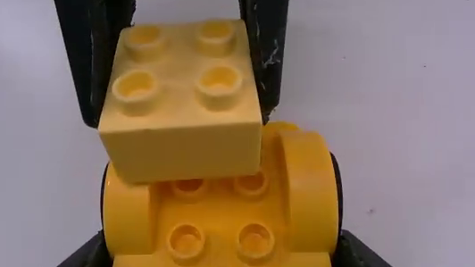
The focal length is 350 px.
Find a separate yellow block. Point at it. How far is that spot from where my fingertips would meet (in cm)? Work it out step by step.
Where the fingertips would meet: pixel (224, 253), depth ≈ 9.5 cm
Separate yellow block: pixel (181, 118), depth ≈ 7.3 cm
Forward = object depth − fingertip depth = 7.3 − 9.5 = -2.2 cm
Right of the fingertips ≈ -0.9 cm
Down from the fingertips ≈ -3.6 cm
Straight-line distance = √(forward² + right² + down²) = √((-2.2)² + (-0.9)² + (-3.6)²) = 4.3 cm
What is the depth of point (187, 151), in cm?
7.6
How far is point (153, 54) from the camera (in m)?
0.083
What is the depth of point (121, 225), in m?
0.084
